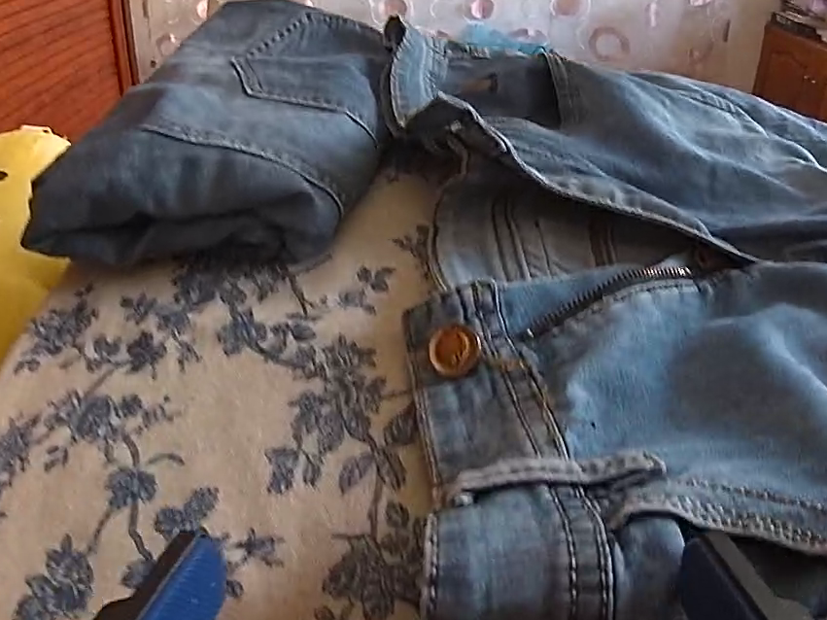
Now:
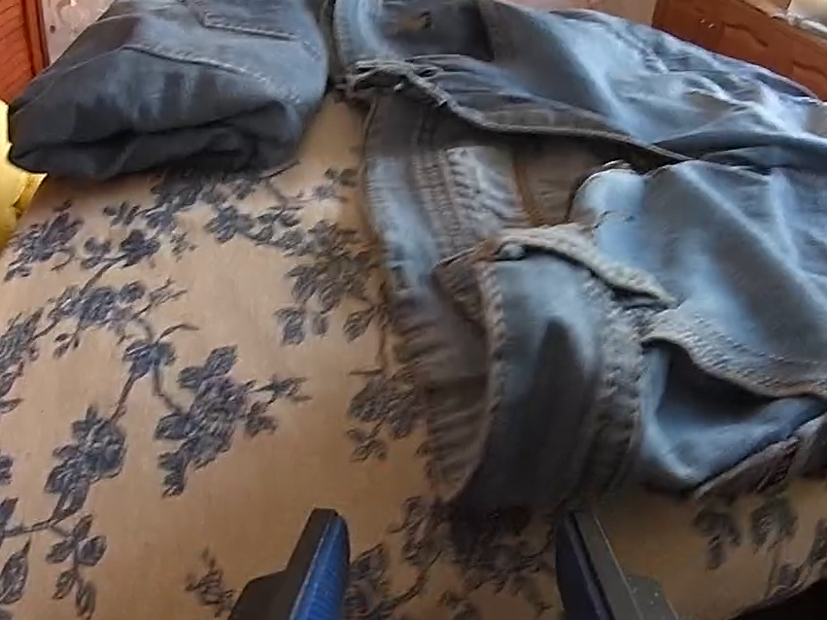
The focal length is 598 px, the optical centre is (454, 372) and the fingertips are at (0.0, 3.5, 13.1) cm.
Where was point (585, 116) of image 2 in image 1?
[655, 201]
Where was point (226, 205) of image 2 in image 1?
[244, 307]
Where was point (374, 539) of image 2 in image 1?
out of view
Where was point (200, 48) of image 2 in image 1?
[227, 126]
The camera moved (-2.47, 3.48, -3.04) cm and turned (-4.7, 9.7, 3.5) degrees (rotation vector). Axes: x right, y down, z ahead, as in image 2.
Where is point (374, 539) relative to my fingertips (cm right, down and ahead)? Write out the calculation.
In image 1: out of view, so can't triangulate
Depth by eye ≈ 14.6 cm
Right of the camera = (x - centre x) × depth / focal length = (374 - 454) × 14.6 / 598 = -2.0 cm
Down from the camera = (y - centre y) × depth / focal length = (539 - 372) × 14.6 / 598 = 4.1 cm
Offset = (right, down, depth) - fingertips = (-2.0, 4.1, 14.6) - (0.0, 3.5, 13.1) = (-2.0, 0.6, 1.5) cm
Would the fingertips close on that exact spot? maybe
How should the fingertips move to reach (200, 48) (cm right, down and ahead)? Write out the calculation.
In image 1: (227, 126)
Lens distortion: too large to triangulate
Depth by eye ≈ 23.7 cm
Right of the camera ≈ -12.2 cm
Down from the camera ≈ -15.6 cm
Offset = (right, down, depth) - fingertips = (-12.2, -15.6, 23.7) - (0.0, 3.5, 13.1) = (-12.2, -19.1, 10.6) cm
Would the fingertips close on that exact spot? no
